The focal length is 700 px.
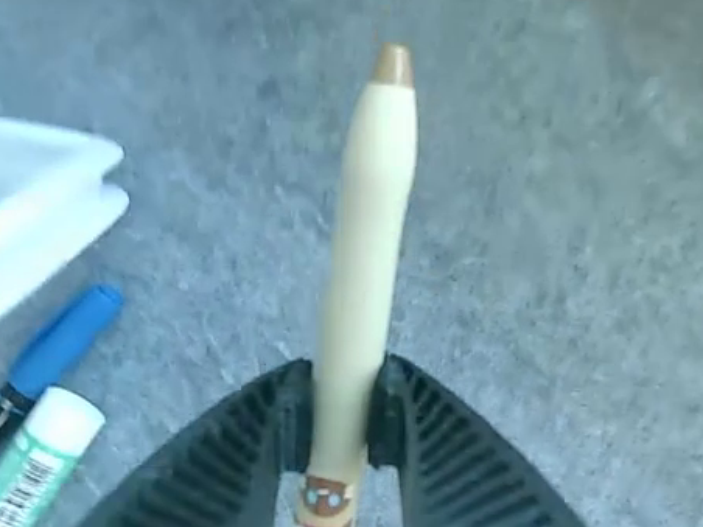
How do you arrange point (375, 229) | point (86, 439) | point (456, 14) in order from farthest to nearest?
point (456, 14)
point (86, 439)
point (375, 229)

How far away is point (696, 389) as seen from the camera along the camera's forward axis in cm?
24.3

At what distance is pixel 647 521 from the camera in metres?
0.238

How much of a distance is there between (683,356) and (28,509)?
0.219 metres

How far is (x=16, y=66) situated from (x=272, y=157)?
3.61 inches

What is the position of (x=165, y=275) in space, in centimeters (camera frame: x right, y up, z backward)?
(-6.2, -0.4, -23.9)

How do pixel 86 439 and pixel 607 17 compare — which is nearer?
pixel 86 439

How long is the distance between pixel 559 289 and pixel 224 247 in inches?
4.61

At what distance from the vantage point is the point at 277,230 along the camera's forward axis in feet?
0.793

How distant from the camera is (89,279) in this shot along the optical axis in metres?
0.238

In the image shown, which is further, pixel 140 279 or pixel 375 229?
pixel 140 279

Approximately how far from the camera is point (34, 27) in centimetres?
24.4

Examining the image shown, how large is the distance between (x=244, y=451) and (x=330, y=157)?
155 millimetres

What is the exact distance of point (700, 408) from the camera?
24.2 cm

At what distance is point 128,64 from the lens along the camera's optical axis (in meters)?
0.245

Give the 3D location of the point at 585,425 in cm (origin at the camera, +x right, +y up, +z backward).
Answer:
(8.1, -5.6, -24.0)

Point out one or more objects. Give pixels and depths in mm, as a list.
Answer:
- cream pen [374, 212]: 114 mm

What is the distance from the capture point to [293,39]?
0.248 meters
